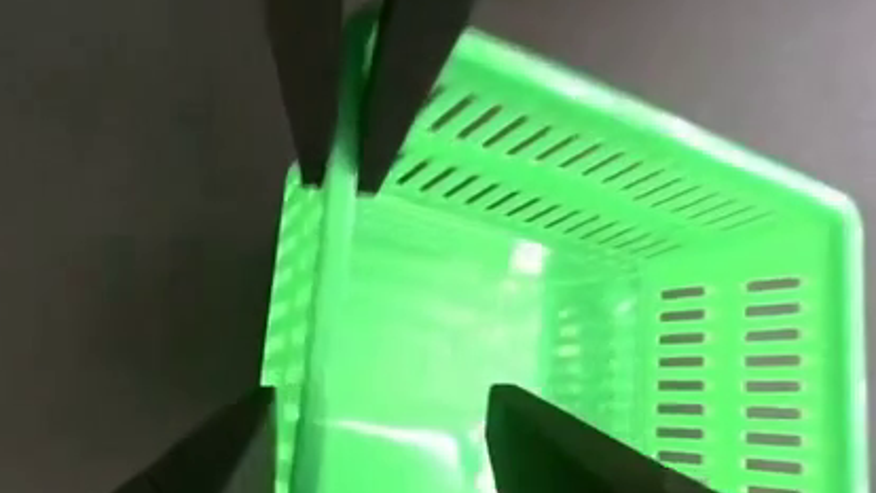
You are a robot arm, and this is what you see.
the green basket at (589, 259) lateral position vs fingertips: Right by 0.058 metres
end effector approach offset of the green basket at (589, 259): 0.087 metres
